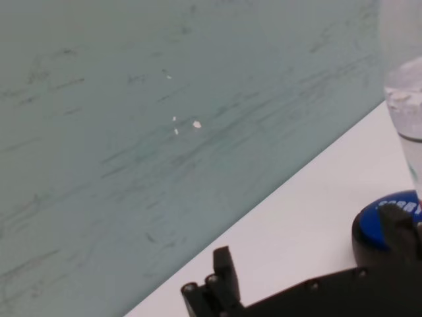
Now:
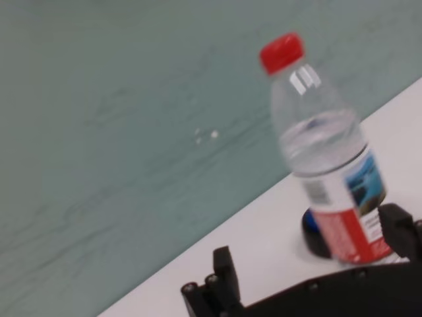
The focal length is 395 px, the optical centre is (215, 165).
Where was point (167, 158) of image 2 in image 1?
[132, 155]
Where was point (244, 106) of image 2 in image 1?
[233, 90]
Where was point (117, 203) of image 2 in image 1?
[55, 221]
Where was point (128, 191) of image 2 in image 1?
[74, 204]
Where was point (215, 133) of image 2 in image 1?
[197, 123]
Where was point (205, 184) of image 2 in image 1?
[184, 194]
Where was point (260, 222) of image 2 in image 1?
[266, 244]
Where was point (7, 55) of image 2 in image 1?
out of view
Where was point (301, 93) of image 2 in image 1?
out of view
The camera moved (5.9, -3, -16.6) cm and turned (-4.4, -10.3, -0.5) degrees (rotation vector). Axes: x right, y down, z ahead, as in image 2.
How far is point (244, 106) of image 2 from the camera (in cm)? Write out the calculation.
Same point in image 1: (233, 90)
Lens distortion: small
Corrected for the turn = (233, 90) rotated by (4.4, 10.3, 0.5) degrees = (307, 56)
Shift in x = 307 − 244 = 63 px
Pixels from centre = 307 − 215 = 92 px
Depth = (focal length × move right − pixels from centre × move ahead) ÷ shift = (395 × 5.9 − 92 × (-16.6)) ÷ 63 = (2330.5 − (-1527.2)) ÷ 63 = 3857.7 ÷ 63 = 61.2 cm
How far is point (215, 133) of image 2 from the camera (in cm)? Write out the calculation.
Same point in image 1: (197, 123)
Lens distortion: small
Corrected for the turn = (197, 123) rotated by (4.4, 10.3, 0.5) degrees = (269, 92)
Shift in x = 269 − 215 = 54 px
Pixels from centre = 269 − 215 = 54 px
Depth = (focal length × move right − pixels from centre × move ahead) ÷ shift = (395 × 5.9 − 54 × (-16.6)) ÷ 54 = (2330.5 − (-896.4)) ÷ 54 = 3226.9 ÷ 54 = 59.8 cm
